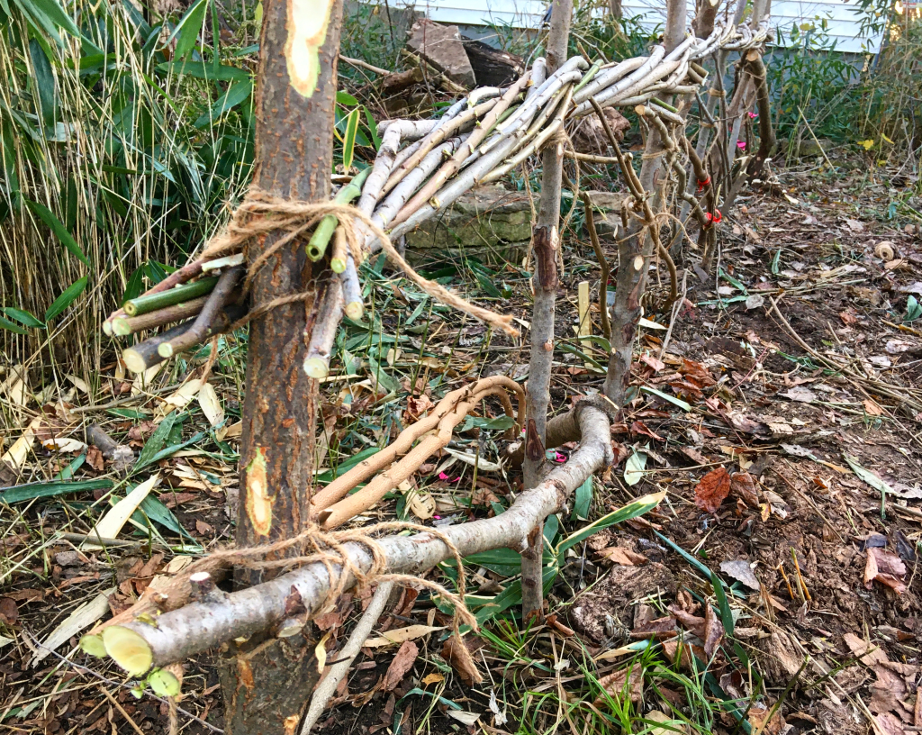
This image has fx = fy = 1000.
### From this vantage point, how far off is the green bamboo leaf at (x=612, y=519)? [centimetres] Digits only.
136.3

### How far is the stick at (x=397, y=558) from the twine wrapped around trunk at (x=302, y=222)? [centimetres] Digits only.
31.1

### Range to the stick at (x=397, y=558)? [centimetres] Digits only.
89.1

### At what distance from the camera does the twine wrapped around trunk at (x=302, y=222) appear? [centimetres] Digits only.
78.6

